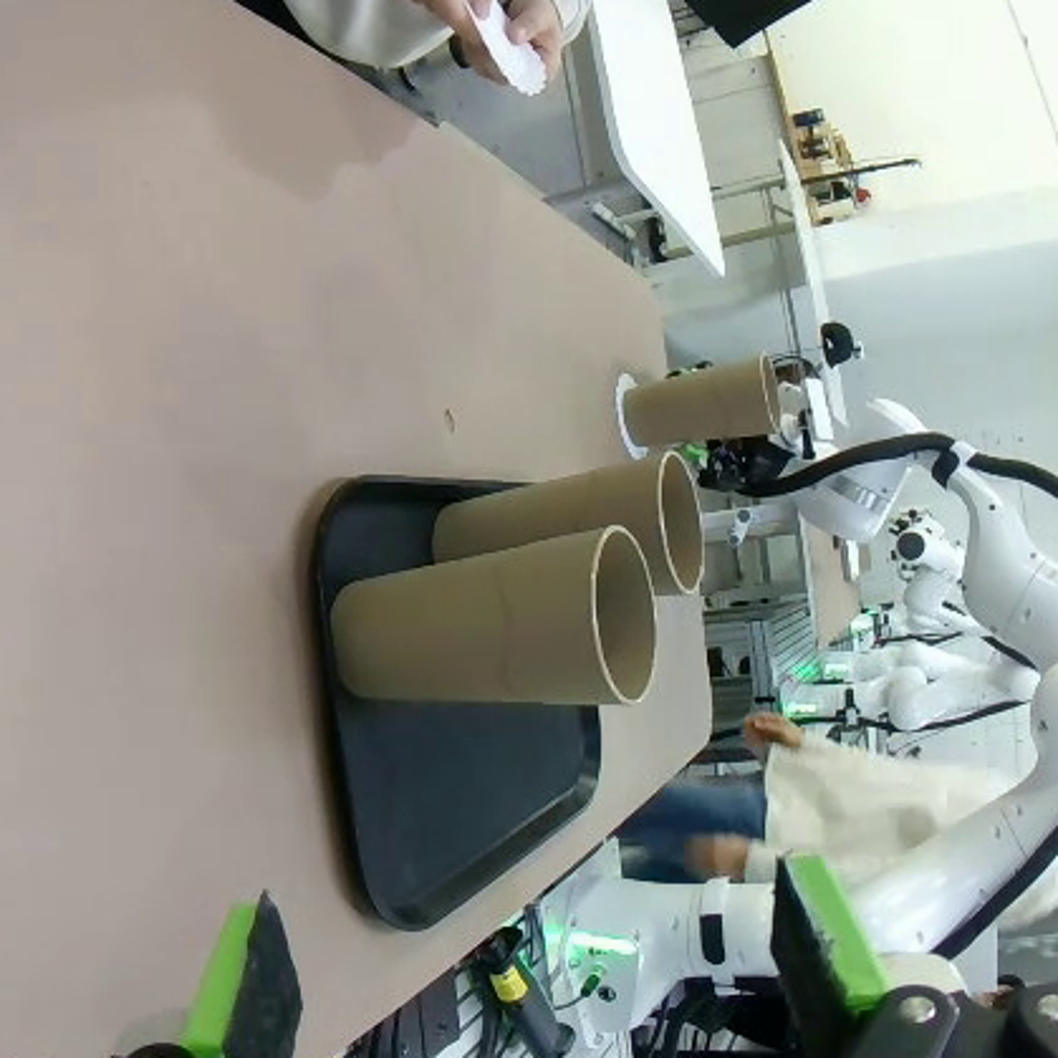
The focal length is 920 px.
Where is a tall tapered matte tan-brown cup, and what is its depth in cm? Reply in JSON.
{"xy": [546, 622], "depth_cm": 41.0}
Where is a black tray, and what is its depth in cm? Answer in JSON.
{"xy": [455, 791], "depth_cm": 57.3}
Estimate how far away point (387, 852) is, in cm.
49.7
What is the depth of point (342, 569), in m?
0.50
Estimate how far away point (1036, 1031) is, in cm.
7.7
